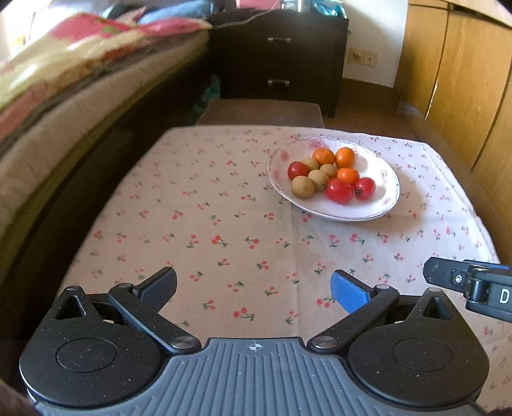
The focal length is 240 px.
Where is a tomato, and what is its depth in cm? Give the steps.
Location: (338, 191)
Opposite edges: (326, 185), (352, 198)
Apparent size = √((352 − 326)² + (198 − 185)²) = 29 px
Physical size ≈ 3.6 cm
Depth = focal length × physical size / apparent size = 240 × 3.6 / 29 = 29.8 cm
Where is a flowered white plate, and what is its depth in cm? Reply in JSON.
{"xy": [368, 164], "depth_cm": 33.2}
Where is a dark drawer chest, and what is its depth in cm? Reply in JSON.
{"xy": [283, 54], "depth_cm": 79.4}
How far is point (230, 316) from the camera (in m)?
0.208
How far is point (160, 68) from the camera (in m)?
0.451
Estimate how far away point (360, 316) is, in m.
0.073
